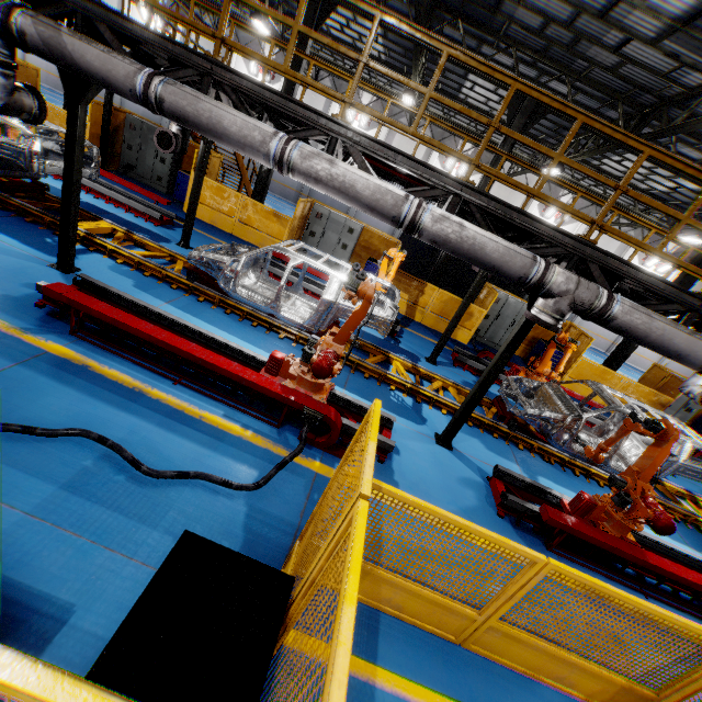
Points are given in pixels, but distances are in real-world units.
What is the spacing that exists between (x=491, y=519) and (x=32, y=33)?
9.54 meters

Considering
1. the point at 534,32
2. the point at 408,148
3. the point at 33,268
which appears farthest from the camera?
the point at 408,148

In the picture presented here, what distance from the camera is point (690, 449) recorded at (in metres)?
7.48

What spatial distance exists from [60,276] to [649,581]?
454 inches

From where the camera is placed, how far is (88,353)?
5.04m

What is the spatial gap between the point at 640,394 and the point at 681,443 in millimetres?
7393

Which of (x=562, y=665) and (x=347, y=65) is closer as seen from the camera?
(x=562, y=665)

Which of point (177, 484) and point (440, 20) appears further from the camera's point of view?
point (440, 20)

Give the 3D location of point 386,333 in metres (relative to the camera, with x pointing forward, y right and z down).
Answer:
(7.43, 0.75, -0.36)

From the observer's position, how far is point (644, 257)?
26141 millimetres

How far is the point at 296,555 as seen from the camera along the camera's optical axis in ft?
10.5

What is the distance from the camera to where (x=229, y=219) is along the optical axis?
13281 mm

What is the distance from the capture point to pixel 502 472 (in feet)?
20.8

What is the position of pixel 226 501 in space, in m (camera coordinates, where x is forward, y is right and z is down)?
(3.97, -1.41, 1.71)

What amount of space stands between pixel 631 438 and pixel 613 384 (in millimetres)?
5636

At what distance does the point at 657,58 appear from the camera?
8.94 meters

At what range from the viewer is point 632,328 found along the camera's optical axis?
5.04m

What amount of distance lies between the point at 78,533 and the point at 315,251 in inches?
266

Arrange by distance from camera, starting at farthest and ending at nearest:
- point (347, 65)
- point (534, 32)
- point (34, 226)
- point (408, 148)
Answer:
point (408, 148), point (347, 65), point (534, 32), point (34, 226)

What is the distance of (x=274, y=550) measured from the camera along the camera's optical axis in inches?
147

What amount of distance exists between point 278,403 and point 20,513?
10.3 feet

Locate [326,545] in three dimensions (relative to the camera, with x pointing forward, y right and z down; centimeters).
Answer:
(202, -14, 112)

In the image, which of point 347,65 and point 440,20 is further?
point 347,65
